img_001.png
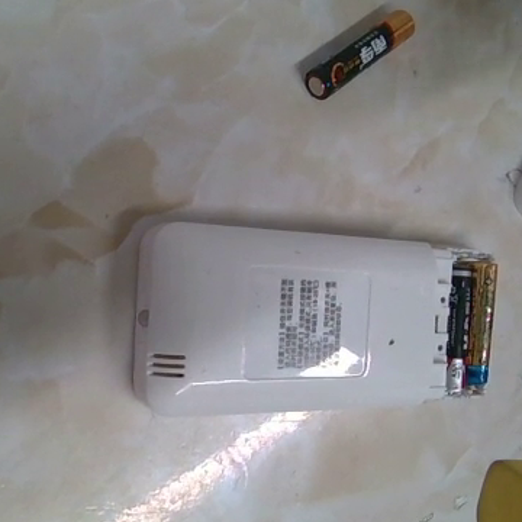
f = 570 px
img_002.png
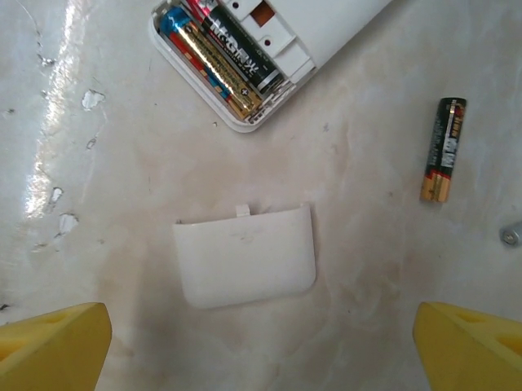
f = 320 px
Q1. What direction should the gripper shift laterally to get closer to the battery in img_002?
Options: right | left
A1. right

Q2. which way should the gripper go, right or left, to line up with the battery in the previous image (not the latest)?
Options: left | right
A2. right

